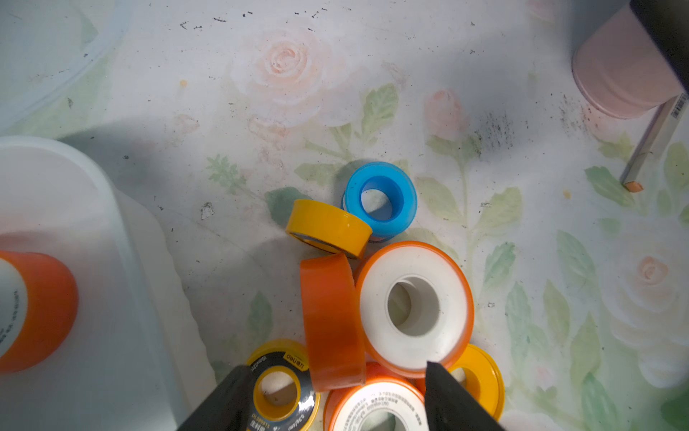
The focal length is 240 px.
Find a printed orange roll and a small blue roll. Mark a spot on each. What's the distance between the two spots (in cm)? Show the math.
Printed orange roll: pixel (333, 329), depth ≈ 12.5 cm
Small blue roll: pixel (379, 175), depth ≈ 18.0 cm
Offset in the image plane ≈ 9.2 cm
Depth offset = 18.0 − 12.5 = 5.5 cm
Straight-line distance = √(offset in the image plane² + depth offset²) = √(9.2² + 5.5²) = 10.7 cm
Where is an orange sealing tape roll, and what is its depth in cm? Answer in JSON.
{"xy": [388, 394], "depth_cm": 15.3}
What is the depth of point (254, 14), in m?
0.218
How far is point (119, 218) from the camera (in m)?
0.117
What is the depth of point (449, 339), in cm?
13.7
